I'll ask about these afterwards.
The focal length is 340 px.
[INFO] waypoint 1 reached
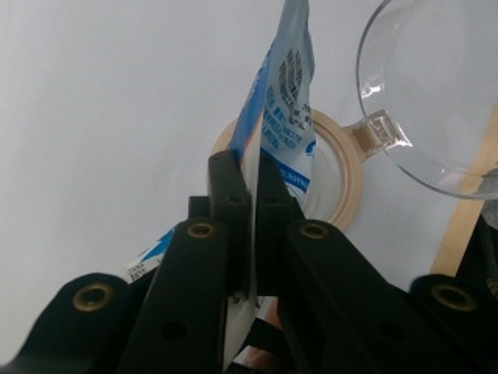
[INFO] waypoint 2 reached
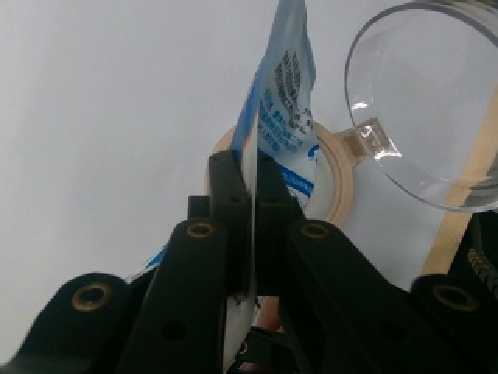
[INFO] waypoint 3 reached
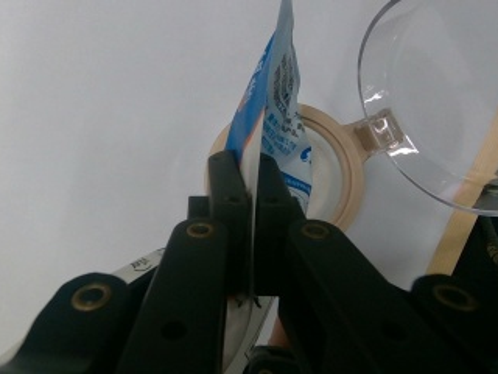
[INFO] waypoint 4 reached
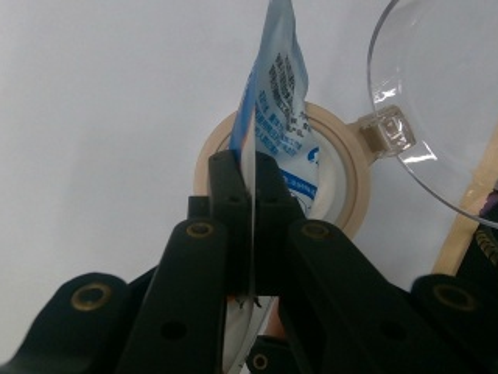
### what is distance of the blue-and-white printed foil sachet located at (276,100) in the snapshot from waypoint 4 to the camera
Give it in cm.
The estimated depth of the blue-and-white printed foil sachet located at (276,100) in the snapshot from waypoint 4 from the camera is 11.4 centimeters.

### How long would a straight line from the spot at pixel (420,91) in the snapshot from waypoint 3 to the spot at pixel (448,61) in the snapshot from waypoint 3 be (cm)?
The spot at pixel (420,91) in the snapshot from waypoint 3 and the spot at pixel (448,61) in the snapshot from waypoint 3 sit about 2.9 centimeters from each other.

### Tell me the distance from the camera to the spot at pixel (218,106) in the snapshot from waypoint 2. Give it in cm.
The image puts the spot at pixel (218,106) in the snapshot from waypoint 2 at a depth of 27.7 centimeters.

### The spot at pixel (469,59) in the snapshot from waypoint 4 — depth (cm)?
The estimated depth of the spot at pixel (469,59) in the snapshot from waypoint 4 from the camera is 25.1 centimeters.

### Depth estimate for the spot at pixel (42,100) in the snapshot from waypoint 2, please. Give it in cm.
The range from the camera to the spot at pixel (42,100) in the snapshot from waypoint 2 is 27.5 centimeters.

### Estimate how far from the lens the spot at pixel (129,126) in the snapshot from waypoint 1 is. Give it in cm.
The estimated depth of the spot at pixel (129,126) in the snapshot from waypoint 1 from the camera is 26.8 centimeters.

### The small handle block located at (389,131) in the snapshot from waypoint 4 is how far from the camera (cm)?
From the lens, the small handle block located at (389,131) in the snapshot from waypoint 4 is about 13.8 centimeters away.

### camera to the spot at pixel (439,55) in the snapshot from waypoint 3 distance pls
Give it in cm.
Along the camera's viewing axis, the spot at pixel (439,55) in the snapshot from waypoint 3 is 26.5 centimeters out.

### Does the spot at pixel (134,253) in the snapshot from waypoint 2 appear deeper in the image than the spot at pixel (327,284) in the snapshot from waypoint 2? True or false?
True.

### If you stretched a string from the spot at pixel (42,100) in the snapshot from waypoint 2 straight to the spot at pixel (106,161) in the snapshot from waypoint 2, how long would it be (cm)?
The 3D distance between the spot at pixel (42,100) in the snapshot from waypoint 2 and the spot at pixel (106,161) in the snapshot from waypoint 2 comes to 7.9 centimeters.

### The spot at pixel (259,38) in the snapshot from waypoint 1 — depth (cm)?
The image puts the spot at pixel (259,38) in the snapshot from waypoint 1 at a depth of 27.7 centimeters.

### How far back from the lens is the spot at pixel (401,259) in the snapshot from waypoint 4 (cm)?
From the look of it, the spot at pixel (401,259) in the snapshot from waypoint 4 is 25.9 centimeters from the camera.

